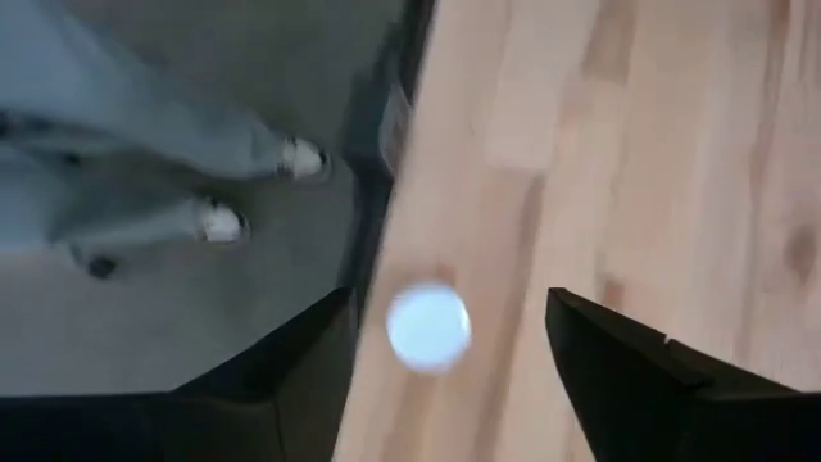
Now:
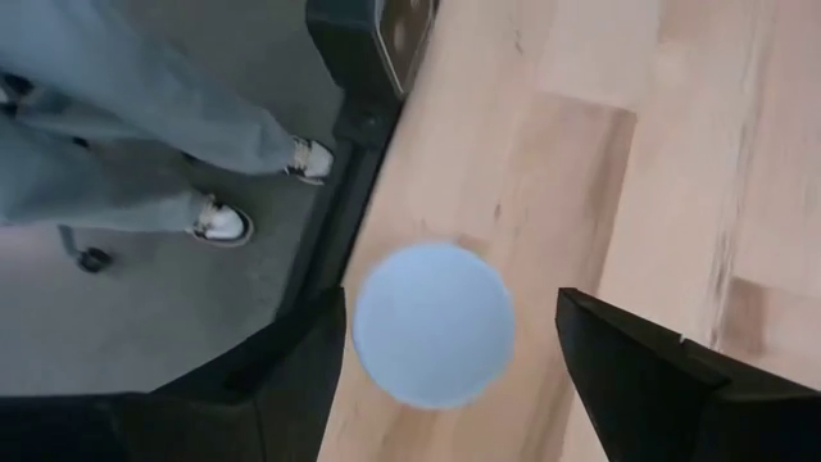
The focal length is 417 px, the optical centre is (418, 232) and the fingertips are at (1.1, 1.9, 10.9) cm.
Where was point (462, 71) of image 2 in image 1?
[436, 149]
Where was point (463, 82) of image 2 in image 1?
[437, 157]
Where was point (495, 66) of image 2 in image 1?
[457, 144]
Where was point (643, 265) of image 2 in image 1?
[551, 276]
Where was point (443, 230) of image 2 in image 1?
[428, 259]
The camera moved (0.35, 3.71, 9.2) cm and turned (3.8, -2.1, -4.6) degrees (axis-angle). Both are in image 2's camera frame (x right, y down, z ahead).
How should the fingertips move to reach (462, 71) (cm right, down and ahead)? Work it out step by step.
Match in image 1: (436, 149)
Lens distortion: small
Without the rotation = (436, 149) rotated by (-3.8, 2.1, 4.6) degrees = (457, 180)
Parallax in y = 180 - 71 = 109 px
Pixels from centre = 180 - 232 = -52 px
Depth = (focal length · move down - pixels from centre · move ahead) / parallax = (417 · 3.71 - (-52) · 9.2) / 109 = (1547.07 - (-478.4)) / 109 = 2025.47 / 109 = 18.6 cm
Right of the camera = (x - centre x) · depth / focal length = (462 - 418) · 18.6 / 417 = 2.0 cm
Down from the camera = (y - centre y) · depth / focal length = (71 - 232) · 18.6 / 417 = -7.2 cm
From the fingertips = (right, down, depth) - fingertips = (2.0, -7.2, 18.6) - (1.1, 1.9, 10.9) = (0.9, -9.1, 7.7) cm
Would closing now pinch that exact spot? no
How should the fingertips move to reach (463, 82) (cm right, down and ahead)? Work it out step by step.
Match in image 1: (437, 157)
Lens distortion: small
Without the rotation = (437, 157) rotated by (-3.8, 2.1, 4.6) degrees = (457, 187)
Parallax in y = 187 - 82 = 105 px
Pixels from centre = 187 - 232 = -45 px
Depth = (focal length · move down - pixels from centre · move ahead) / parallax = (417 · 3.71 - (-45) · 9.2) / 105 = (1547.07 - (-414)) / 105 = 1961.07 / 105 = 18.7 cm
Right of the camera = (x - centre x) · depth / focal length = (463 - 418) · 18.7 / 417 = 2.0 cm
Down from the camera = (y - centre y) · depth / focal length = (82 - 232) · 18.7 / 417 = -6.7 cm
From the fingertips = (right, down, depth) - fingertips = (2.0, -6.7, 18.7) - (1.1, 1.9, 10.9) = (0.9, -8.6, 7.8) cm
Would closing now pinch that exact spot? no
